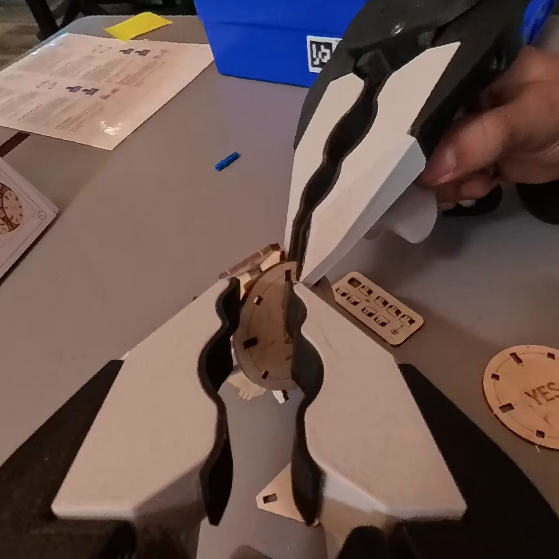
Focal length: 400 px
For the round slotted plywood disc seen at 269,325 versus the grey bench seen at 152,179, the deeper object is the grey bench.
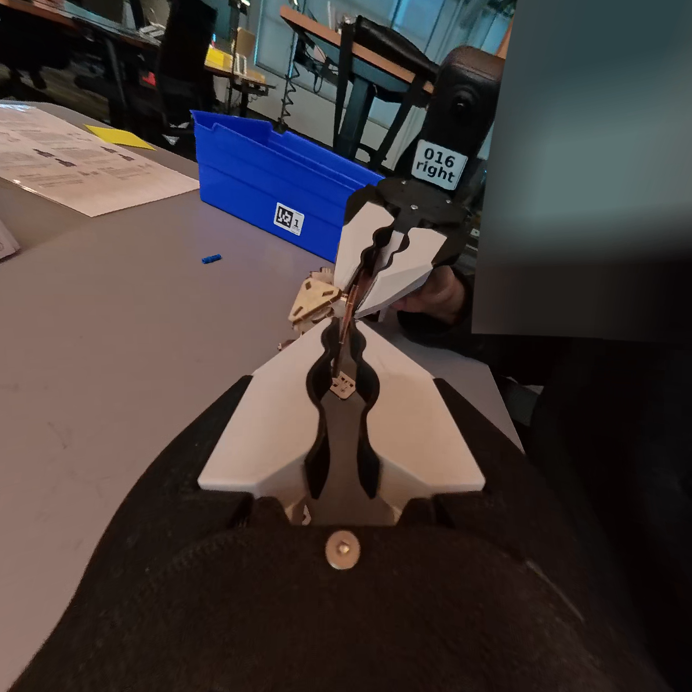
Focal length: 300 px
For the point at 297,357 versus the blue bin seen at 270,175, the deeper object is the blue bin seen at 270,175.
